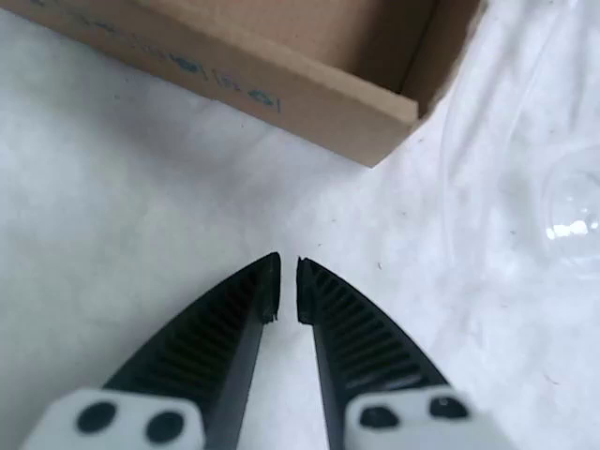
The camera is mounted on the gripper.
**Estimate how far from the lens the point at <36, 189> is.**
14.9 cm.

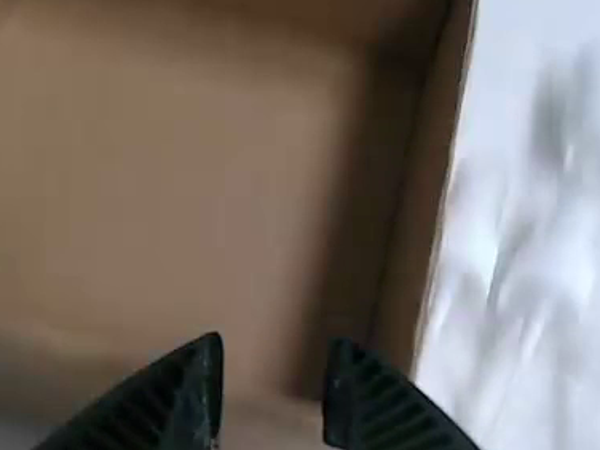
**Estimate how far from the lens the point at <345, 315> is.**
22.0 cm.

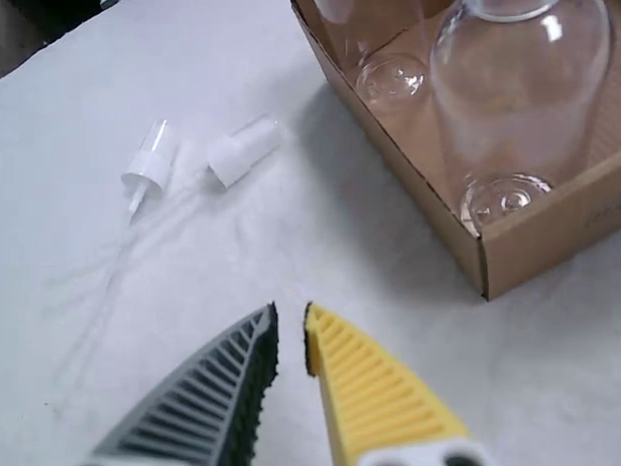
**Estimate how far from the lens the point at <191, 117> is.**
29.8 cm.

